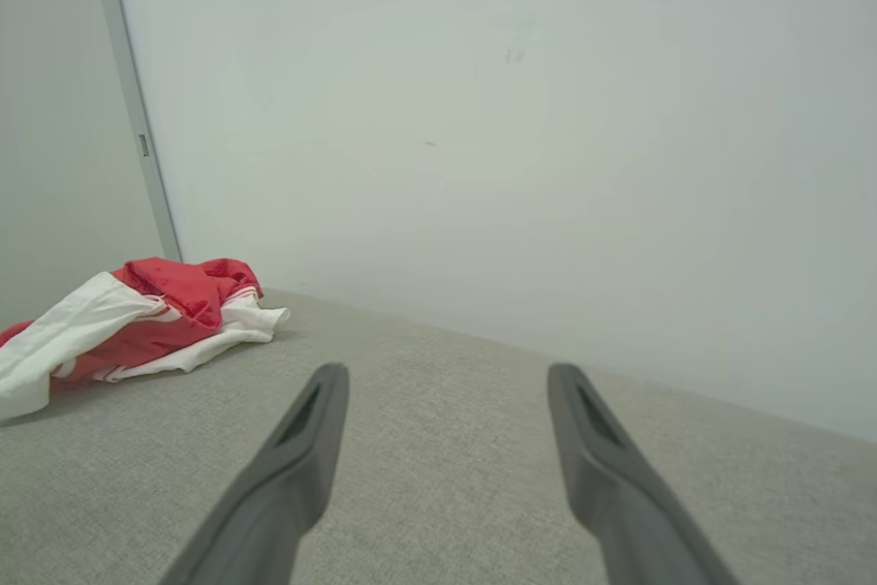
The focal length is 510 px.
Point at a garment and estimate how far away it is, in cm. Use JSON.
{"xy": [158, 314], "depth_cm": 39.6}
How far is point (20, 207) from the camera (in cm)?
80.2
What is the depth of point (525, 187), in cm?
58.2
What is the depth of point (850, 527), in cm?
26.2
